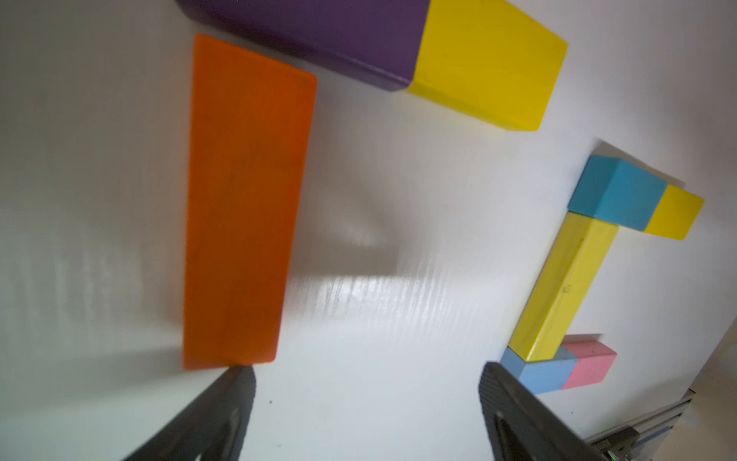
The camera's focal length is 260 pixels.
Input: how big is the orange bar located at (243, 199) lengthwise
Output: about 8.9 centimeters
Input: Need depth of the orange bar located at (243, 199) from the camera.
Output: about 7.3 centimeters
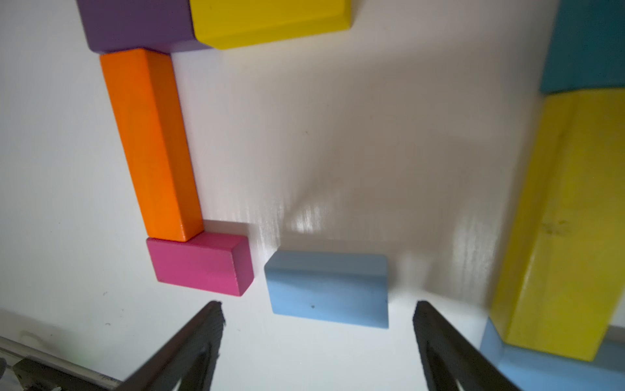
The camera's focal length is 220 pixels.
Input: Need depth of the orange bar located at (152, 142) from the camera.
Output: about 10.9 centimeters
